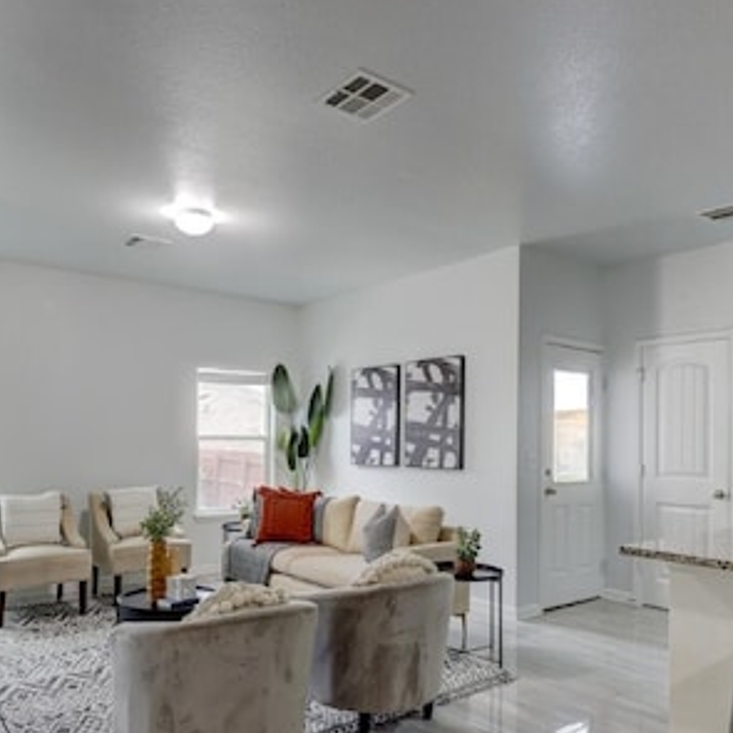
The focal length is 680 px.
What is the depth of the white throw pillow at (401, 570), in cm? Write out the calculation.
Opposite edges: (353, 582), (438, 568)
Actual span ≈ 37.7 cm
Apparent span = √((438 - 353)² + (582 - 568)²) = 86 px
Depth = focal length × actual span / apparent span = 680 × 37.7 / 86 = 298.1 cm
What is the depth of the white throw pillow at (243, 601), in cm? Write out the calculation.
Opposite edges: (188, 616), (287, 597)
Actual span ≈ 35.7 cm
Apparent span = √((287 - 188)² + (616 - 597)²) = 101 px
Depth = focal length × actual span / apparent span = 680 × 35.7 / 101 = 240.4 cm
